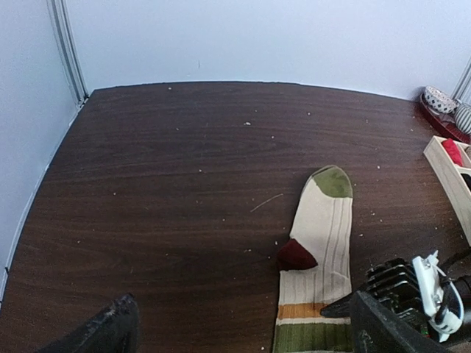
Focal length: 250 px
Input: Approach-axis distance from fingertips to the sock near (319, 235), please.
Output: ~6.9 in
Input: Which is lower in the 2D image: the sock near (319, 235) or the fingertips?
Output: The fingertips
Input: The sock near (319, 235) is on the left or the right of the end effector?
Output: Right
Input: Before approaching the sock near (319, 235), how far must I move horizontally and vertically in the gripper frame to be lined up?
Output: Right 3.6 in; down 3.7 in
